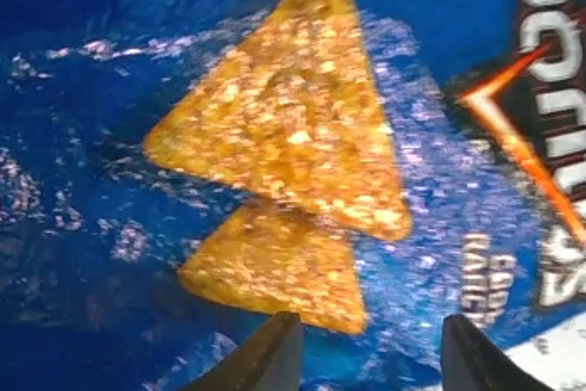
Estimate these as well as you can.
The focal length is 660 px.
### Where does the chip bag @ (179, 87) sit laterally compared with the fingertips?
1) left by 4.4 cm
2) right by 4.4 cm
1

### How far must the jaws travel forward to reach the level of the chip bag?
1) 4.6 cm
2) 7.8 cm
1

